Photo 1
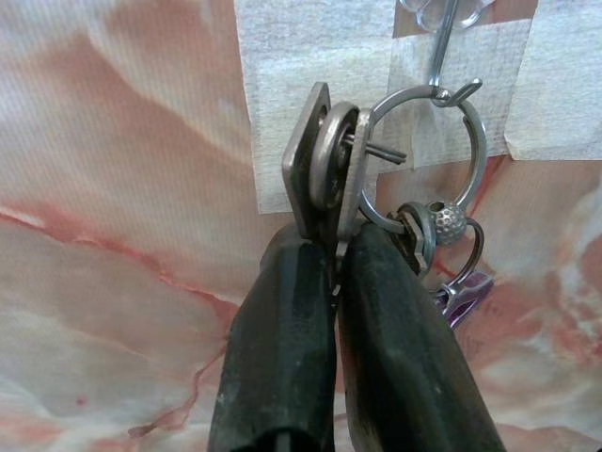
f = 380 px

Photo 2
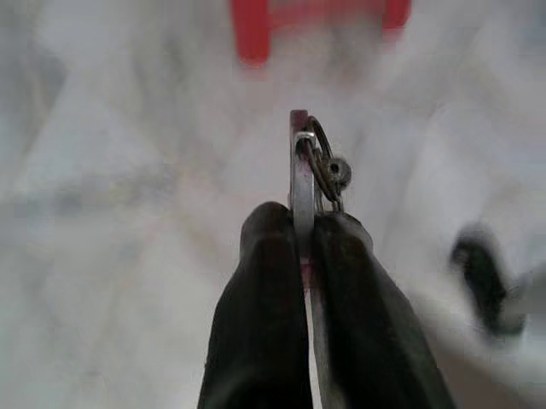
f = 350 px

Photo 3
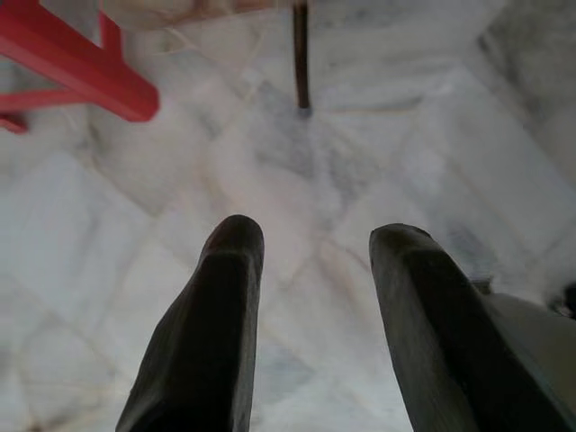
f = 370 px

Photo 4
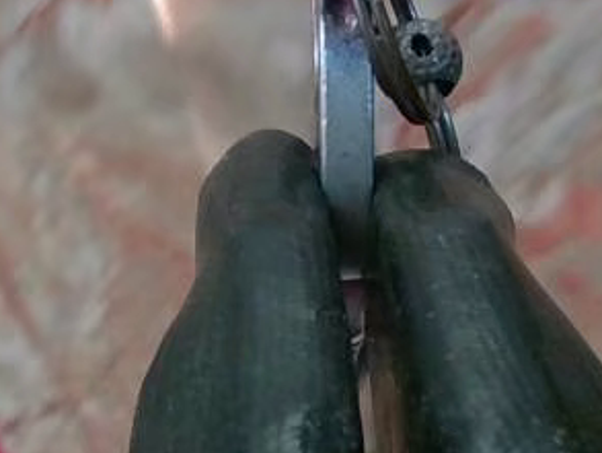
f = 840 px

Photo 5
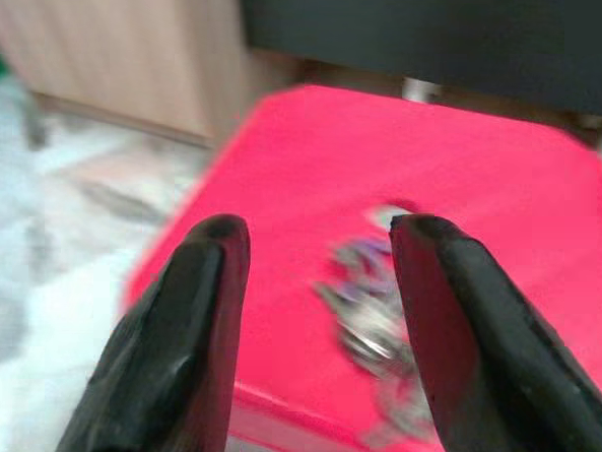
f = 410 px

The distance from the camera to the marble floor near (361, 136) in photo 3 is 63 cm.
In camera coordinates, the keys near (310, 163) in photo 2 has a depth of 9 cm.
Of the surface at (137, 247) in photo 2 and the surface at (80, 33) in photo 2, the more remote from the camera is the surface at (80, 33) in photo 2.
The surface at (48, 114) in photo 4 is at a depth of 61 cm.
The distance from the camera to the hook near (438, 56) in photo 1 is 9 cm.
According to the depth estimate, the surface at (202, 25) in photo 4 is 50 cm from the camera.
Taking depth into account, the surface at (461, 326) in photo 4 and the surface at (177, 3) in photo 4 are 47 cm apart.
